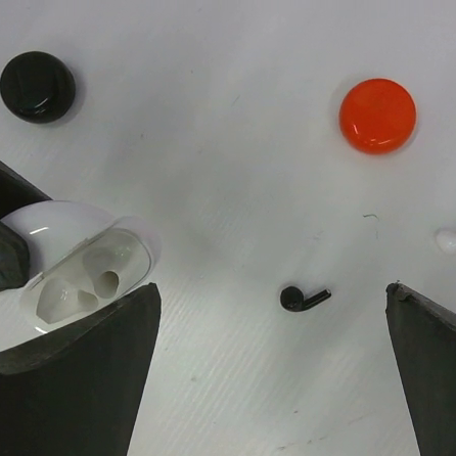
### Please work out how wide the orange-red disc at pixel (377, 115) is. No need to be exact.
About 2 inches

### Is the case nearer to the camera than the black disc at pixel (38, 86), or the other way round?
The case

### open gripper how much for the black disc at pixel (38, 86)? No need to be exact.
About 2 inches

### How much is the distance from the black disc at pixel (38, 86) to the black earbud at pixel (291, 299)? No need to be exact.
About 9 inches

